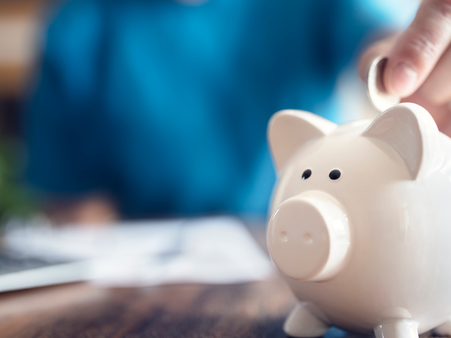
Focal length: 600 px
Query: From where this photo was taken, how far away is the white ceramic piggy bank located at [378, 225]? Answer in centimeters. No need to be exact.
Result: 24 centimeters
